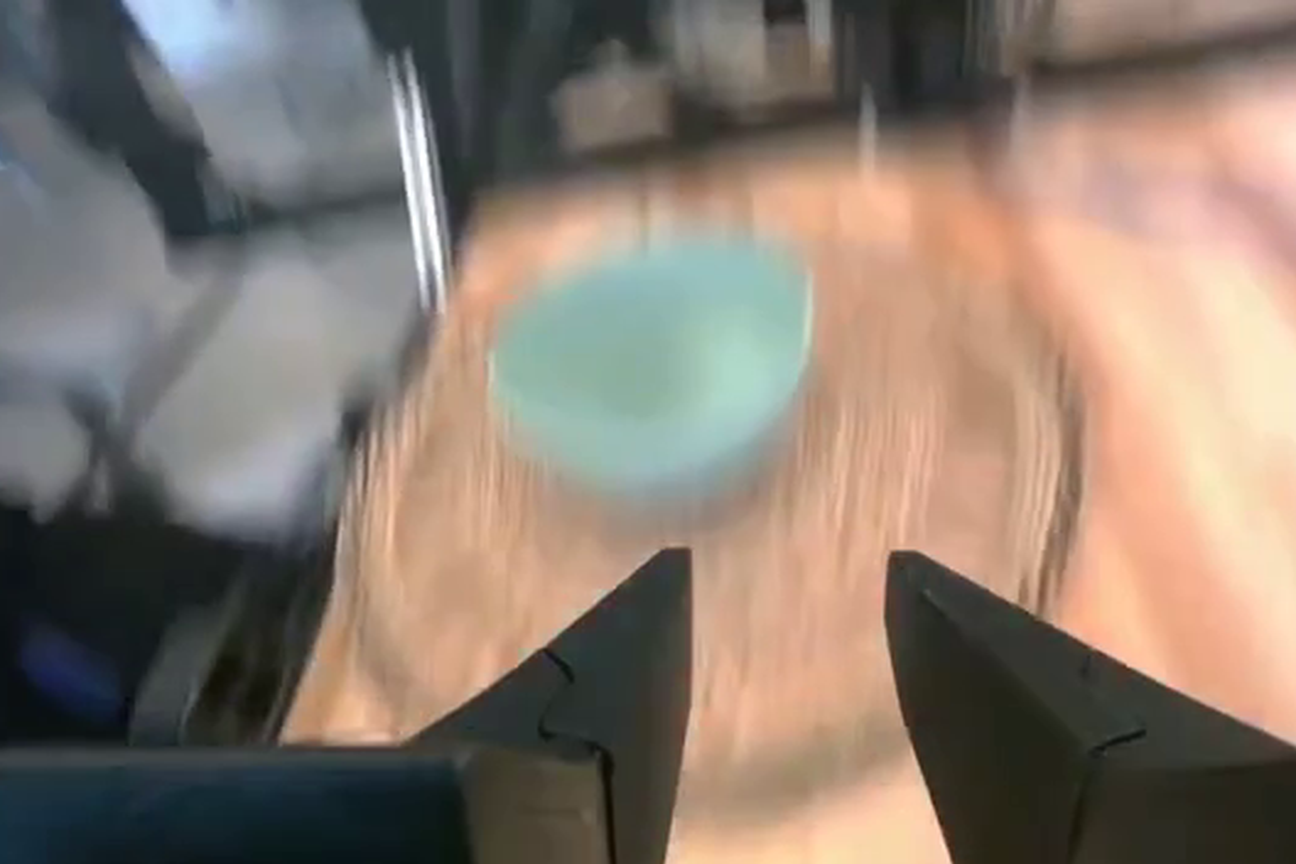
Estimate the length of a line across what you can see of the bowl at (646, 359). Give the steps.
Real span: about 14.4 cm
Opposite edges: (489, 369), (806, 369)
Span in pixels = 806 - 489 = 317 px
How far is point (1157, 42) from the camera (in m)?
0.56
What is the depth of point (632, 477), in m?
0.33
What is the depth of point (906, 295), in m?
0.45
